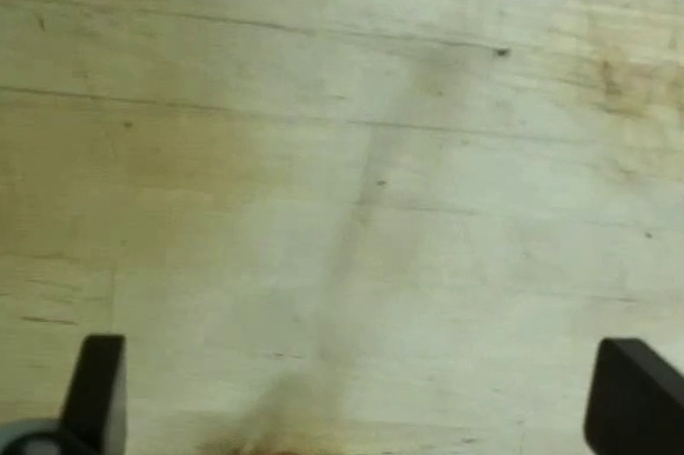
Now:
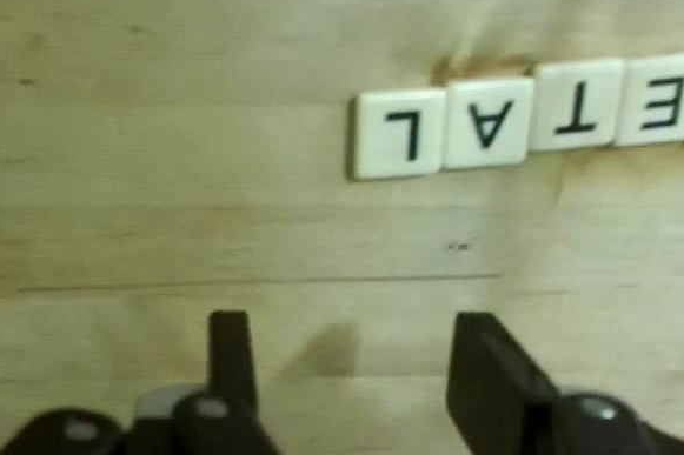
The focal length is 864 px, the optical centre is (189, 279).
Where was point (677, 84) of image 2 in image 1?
out of view
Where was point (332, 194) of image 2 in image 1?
out of view
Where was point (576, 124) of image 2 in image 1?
out of view
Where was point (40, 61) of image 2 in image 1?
out of view
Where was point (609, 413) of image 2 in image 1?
on the gripper
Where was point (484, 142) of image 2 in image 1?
out of view
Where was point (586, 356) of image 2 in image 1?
out of view
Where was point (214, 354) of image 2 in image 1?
on the gripper
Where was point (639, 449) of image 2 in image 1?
on the gripper
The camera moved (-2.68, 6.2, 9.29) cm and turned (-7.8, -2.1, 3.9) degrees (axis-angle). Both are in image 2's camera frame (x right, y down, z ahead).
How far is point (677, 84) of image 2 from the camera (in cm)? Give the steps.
Match in image 1: out of view, so can't triangulate
Depth by eye ≈ 18.3 cm
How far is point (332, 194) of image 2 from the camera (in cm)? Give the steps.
Match in image 1: out of view, so can't triangulate
Depth by eye ≈ 19.5 cm
